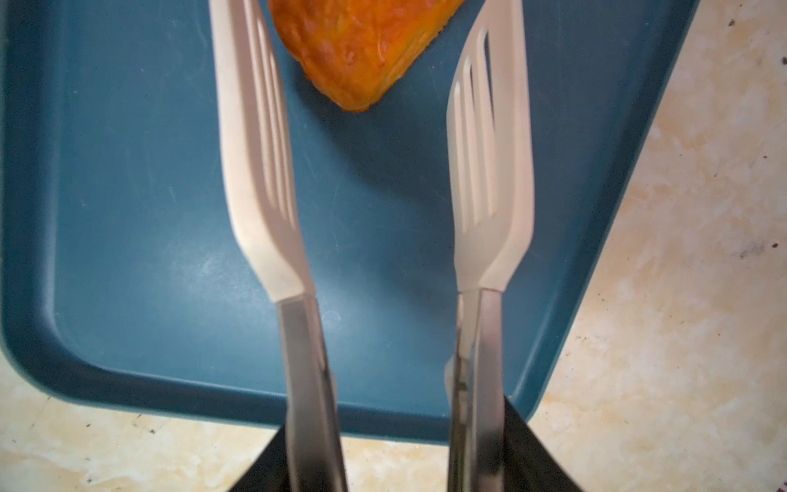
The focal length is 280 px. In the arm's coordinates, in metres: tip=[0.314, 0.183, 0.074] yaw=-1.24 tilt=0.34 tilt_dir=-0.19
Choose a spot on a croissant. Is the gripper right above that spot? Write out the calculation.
Croissant: at (356, 43)
Spot straight below the gripper: (377, 319)
Offset right in the picture: about -0.009 m
Offset up in the picture: about 0.112 m
Picture right, in the arm's axes = (cos(yaw), sin(yaw)) = (cos(-1.24), sin(-1.24)) = (0.325, -0.946)
Picture up, in the arm's axes = (-sin(yaw), cos(yaw)) = (0.946, 0.325)
Move = offset right * picture right + offset up * picture up = -0.009 * (0.325, -0.946) + 0.112 * (0.946, 0.325) = (0.103, 0.045) m
Target = tip + move = (0.314, 0.183) + (0.103, 0.045) = (0.417, 0.228) m
Distance to move = sqrt(0.103^2 + 0.045^2) = 0.112 m
Lined up (within 0.02 m)? 0.112 >= 0.02, so no
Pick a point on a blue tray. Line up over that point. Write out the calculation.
Blue tray: at (140, 315)
Spot straight below the gripper: (377, 319)
Offset right in the picture: about -0.114 m
Offset up in the picture: about 0.011 m
Picture right, in the arm's axes = (cos(yaw), sin(yaw)) = (cos(-1.24), sin(-1.24)) = (0.325, -0.946)
Picture up, in the arm's axes = (-sin(yaw), cos(yaw)) = (0.946, 0.325)
Move = offset right * picture right + offset up * picture up = -0.114 * (0.325, -0.946) + 0.011 * (0.946, 0.325) = (-0.027, 0.111) m
Target = tip + move = (0.314, 0.183) + (-0.027, 0.111) = (0.287, 0.294) m
Distance to move = sqrt((-0.027)^2 + 0.111^2) = 0.114 m
Lined up already (within 0.02 m)? 0.114 >= 0.02, so no
